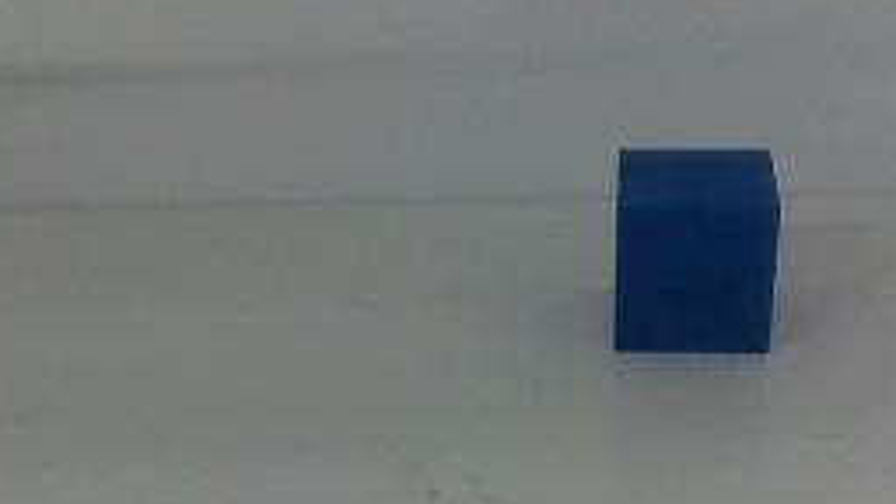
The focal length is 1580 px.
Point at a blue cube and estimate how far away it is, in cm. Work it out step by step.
Location: (698, 194)
Edge pixels: (694, 351), (700, 152)
Apparent span = sqrt((700 - 694)^2 + (351 - 152)^2) = 199 px
True span ≈ 6.7 cm
Distance = focal length * true span / apparent span = 1580 * 6.7 / 199 = 53.2 cm
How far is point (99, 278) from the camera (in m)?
0.589
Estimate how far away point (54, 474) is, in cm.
46.3
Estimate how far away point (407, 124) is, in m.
0.628
